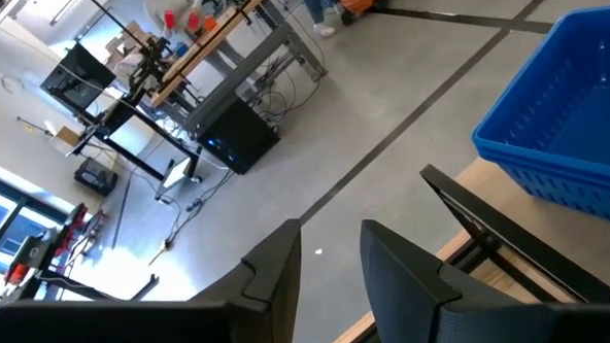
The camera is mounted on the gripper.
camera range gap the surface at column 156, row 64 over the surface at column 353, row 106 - 50 cm
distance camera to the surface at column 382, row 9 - 301 cm
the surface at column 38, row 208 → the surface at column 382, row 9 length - 492 cm
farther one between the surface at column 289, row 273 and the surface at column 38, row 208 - the surface at column 38, row 208
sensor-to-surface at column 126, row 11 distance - 350 cm
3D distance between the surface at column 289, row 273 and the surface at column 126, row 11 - 425 cm
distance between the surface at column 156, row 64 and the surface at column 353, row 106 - 176 cm
